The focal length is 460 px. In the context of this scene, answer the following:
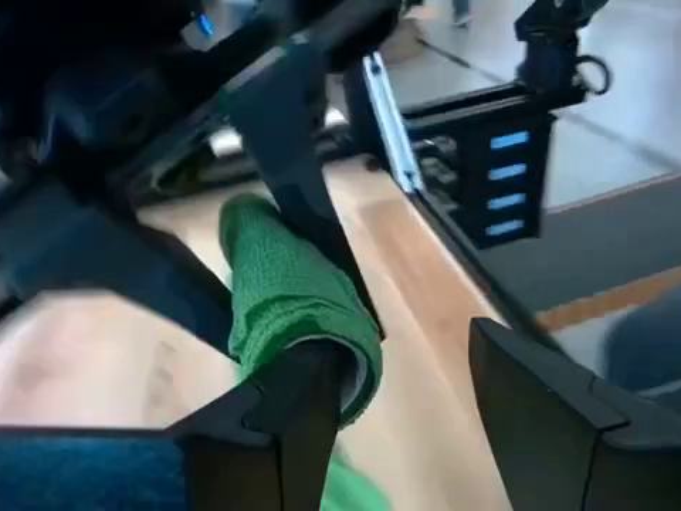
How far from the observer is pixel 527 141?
0.567 meters

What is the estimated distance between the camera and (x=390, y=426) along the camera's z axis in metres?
0.256

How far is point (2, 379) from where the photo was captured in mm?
330

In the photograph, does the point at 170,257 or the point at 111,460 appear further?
the point at 170,257

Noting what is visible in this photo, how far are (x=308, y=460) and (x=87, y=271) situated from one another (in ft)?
0.294

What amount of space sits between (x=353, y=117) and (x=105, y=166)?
1.361ft

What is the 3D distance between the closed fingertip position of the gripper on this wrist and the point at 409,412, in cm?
16.9

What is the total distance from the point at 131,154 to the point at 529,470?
0.397ft

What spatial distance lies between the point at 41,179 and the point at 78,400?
237 mm

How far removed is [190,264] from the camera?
0.466ft

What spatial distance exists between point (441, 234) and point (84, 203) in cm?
30.5

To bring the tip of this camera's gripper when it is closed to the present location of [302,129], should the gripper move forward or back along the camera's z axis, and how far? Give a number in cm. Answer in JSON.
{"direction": "forward", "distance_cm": 2.3}

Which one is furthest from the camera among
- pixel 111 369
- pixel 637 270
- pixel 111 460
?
pixel 637 270

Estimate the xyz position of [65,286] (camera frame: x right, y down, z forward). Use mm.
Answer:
(-76, 8, 129)

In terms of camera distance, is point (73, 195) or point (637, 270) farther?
point (637, 270)

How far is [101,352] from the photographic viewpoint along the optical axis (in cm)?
33.8

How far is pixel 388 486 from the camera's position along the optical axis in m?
0.231

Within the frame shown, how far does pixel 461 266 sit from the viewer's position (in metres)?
0.351

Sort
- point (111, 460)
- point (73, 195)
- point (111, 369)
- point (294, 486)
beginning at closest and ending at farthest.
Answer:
point (111, 460) → point (294, 486) → point (73, 195) → point (111, 369)

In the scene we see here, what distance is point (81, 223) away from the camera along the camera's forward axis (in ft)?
0.410

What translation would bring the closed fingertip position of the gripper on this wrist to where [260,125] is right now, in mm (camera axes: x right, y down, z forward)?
(-37, -56, 20)

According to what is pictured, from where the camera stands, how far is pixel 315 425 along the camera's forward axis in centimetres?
7.7

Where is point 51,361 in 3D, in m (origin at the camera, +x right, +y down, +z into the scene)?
(-0.209, 0.077, 0.338)

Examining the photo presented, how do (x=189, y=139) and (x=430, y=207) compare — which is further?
(x=430, y=207)

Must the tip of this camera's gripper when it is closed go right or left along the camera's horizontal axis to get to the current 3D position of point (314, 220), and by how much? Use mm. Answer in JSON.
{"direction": "left", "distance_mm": 22}

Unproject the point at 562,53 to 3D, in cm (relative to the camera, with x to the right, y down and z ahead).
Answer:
(26.1, -23.7, 52.8)

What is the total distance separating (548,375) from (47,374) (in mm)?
356
